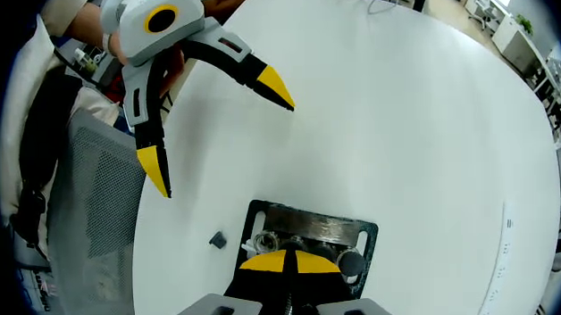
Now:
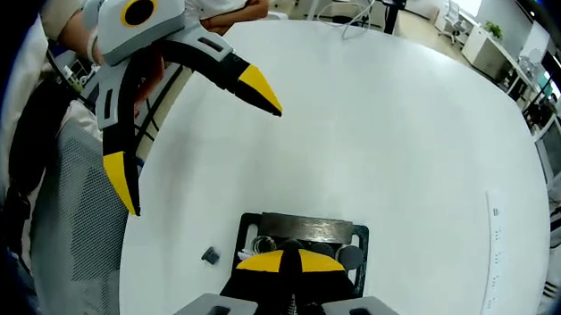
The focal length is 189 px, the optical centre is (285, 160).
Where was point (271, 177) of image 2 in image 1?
[282, 166]
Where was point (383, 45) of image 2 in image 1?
[411, 26]
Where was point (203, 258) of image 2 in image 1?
[210, 242]
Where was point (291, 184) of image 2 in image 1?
[302, 175]
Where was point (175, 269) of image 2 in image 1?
[185, 250]
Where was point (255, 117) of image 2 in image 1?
hidden
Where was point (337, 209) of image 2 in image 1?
[347, 206]
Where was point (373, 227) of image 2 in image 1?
[380, 228]
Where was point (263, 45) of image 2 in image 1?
[282, 18]
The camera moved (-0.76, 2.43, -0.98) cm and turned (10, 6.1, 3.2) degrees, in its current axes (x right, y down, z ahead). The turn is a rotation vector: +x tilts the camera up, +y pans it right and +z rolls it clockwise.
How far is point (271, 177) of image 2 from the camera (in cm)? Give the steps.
Same point in image 1: (282, 166)
Lens distortion: small
With the camera's turn undone = (282, 166) rotated by (-10, -6.1, -3.2) degrees = (263, 200)
Shift in y = 200 − 177 = 23 px
Pixels from centre = 200 − 160 = 40 px
Depth = (focal length × move down − pixels from centre × move ahead) ÷ shift = (189 × 2.43 − 40 × (-0.98)) ÷ 23 = (459.27 − (-39.2)) ÷ 23 = 498.47 ÷ 23 = 21.7 cm
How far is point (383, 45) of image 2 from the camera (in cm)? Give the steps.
Same point in image 1: (411, 26)
Lens distortion: too large to triangulate
Estimated depth ≈ 35.1 cm
